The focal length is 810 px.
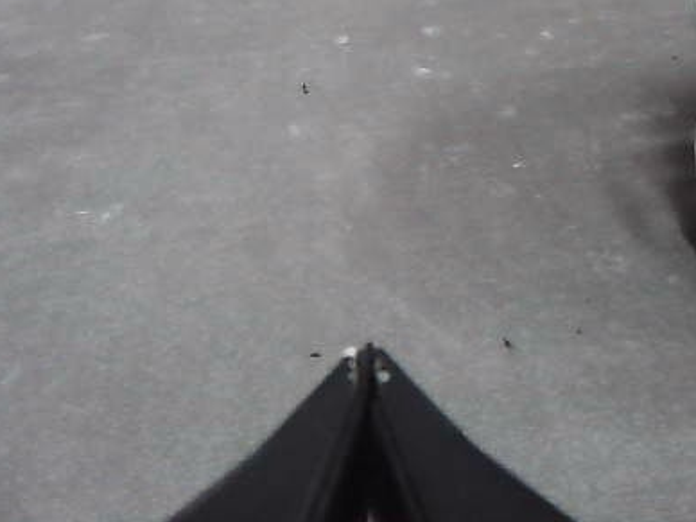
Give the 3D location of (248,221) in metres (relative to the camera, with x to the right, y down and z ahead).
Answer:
(-0.049, -0.019, 0.397)

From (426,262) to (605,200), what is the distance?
0.324 ft

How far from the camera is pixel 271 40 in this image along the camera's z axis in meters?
0.600

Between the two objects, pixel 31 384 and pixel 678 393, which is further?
pixel 31 384

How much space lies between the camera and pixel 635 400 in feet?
0.926

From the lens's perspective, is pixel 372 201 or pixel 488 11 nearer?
pixel 372 201

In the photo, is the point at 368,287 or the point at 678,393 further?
the point at 368,287

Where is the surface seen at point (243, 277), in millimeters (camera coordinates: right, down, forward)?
(-46, 7, 360)

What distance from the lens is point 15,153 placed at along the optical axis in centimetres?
48.3

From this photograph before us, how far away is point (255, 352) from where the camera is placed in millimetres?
319

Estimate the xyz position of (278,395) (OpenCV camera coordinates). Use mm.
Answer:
(-25, 49, 300)

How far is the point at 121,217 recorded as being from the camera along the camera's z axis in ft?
1.349

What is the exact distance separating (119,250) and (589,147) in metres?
0.246

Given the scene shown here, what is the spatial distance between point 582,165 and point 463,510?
0.357 m

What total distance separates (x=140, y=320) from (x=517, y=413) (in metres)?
0.158

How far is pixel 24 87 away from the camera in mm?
564

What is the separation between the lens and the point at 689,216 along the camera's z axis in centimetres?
37.0

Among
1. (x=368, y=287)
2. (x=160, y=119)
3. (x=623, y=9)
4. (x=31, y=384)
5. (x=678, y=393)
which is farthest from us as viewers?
(x=623, y=9)

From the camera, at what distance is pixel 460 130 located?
45.8cm

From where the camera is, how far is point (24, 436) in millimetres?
295

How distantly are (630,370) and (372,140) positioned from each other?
0.214m

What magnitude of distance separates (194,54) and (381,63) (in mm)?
141

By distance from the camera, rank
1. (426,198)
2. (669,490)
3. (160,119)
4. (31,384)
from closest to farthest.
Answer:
(669,490)
(31,384)
(426,198)
(160,119)
